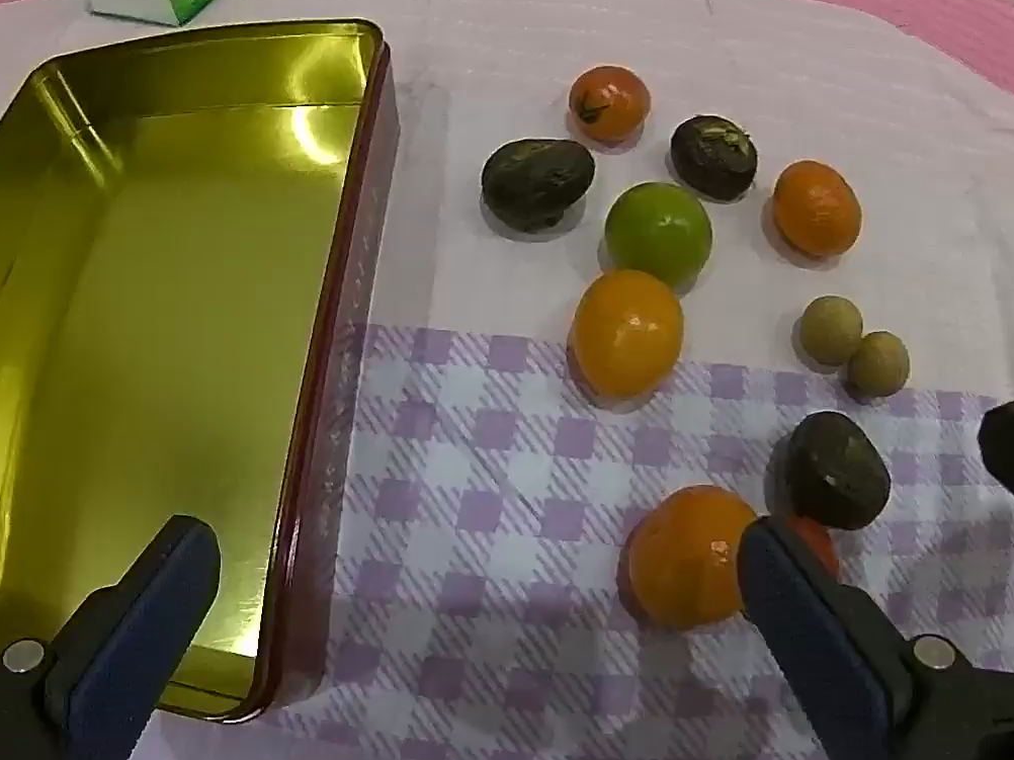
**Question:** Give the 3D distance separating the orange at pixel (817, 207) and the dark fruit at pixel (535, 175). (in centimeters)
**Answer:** 10.6 centimeters

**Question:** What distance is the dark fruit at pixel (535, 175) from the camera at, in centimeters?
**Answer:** 20.8 centimeters

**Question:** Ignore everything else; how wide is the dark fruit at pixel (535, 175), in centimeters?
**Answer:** 3.8 centimeters

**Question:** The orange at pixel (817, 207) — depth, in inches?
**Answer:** 8.0 inches

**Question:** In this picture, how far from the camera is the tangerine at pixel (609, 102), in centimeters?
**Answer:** 22.8 centimeters

